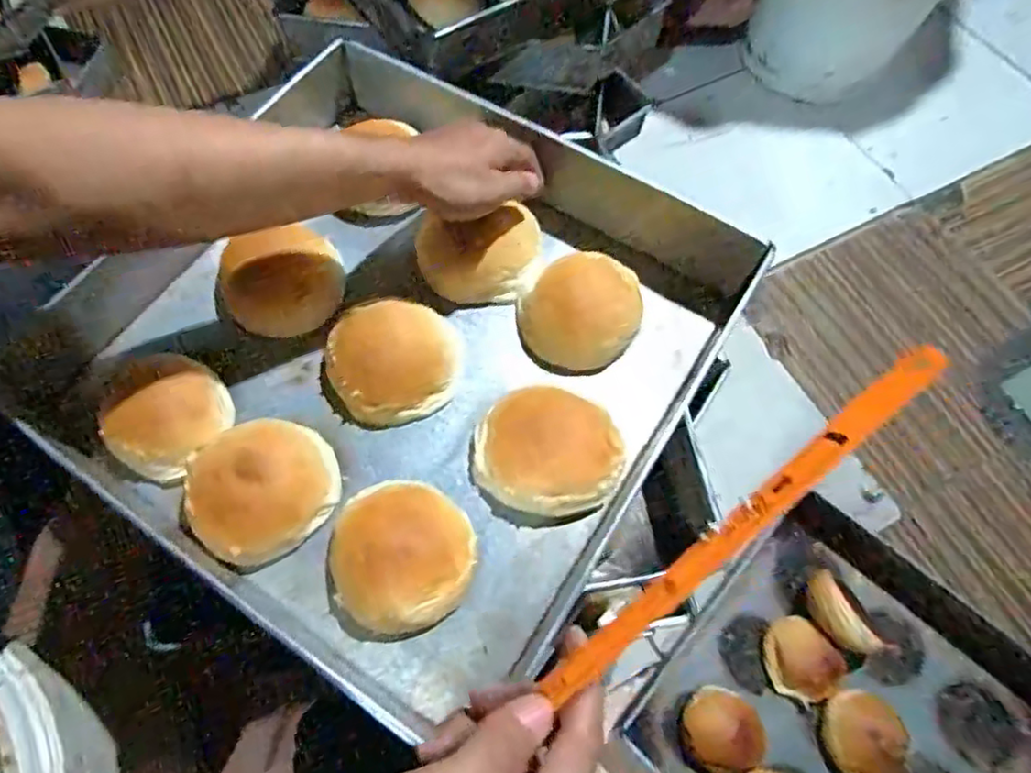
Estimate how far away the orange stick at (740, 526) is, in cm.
23.9
